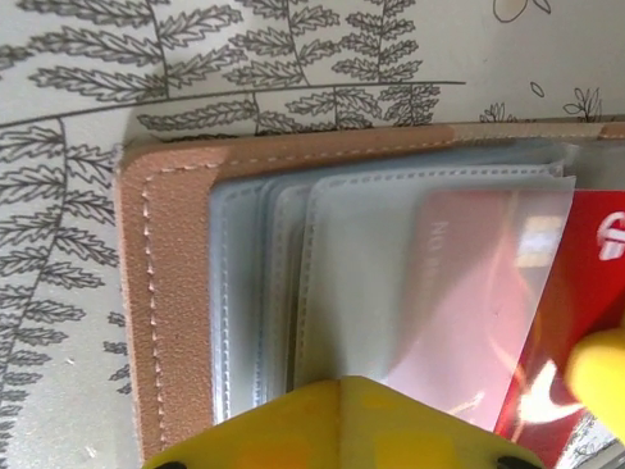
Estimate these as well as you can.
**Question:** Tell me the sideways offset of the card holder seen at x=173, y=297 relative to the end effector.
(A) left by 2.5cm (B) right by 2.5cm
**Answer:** (A) left by 2.5cm

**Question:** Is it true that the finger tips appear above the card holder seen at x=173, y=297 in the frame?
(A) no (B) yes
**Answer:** (A) no

